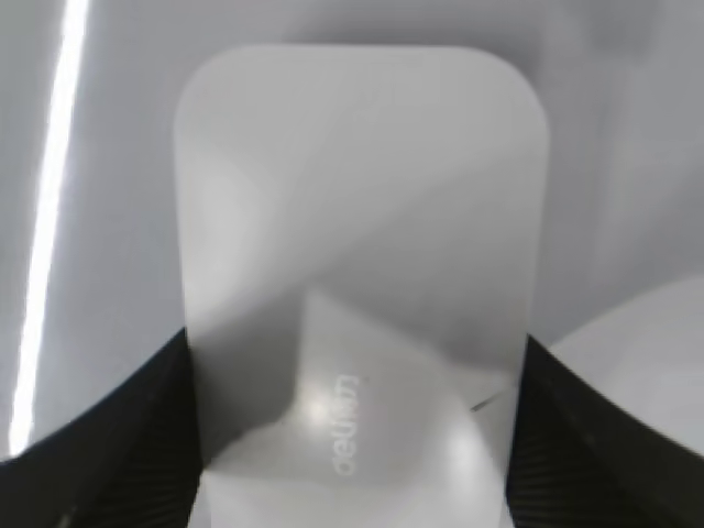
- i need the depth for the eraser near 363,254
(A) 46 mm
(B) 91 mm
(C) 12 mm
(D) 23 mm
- B
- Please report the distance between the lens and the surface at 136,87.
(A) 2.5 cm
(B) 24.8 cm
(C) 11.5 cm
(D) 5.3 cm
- C
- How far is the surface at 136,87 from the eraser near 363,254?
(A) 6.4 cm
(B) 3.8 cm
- A
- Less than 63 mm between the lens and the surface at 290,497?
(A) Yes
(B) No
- B
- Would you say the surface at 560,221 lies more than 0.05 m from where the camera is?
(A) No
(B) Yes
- B
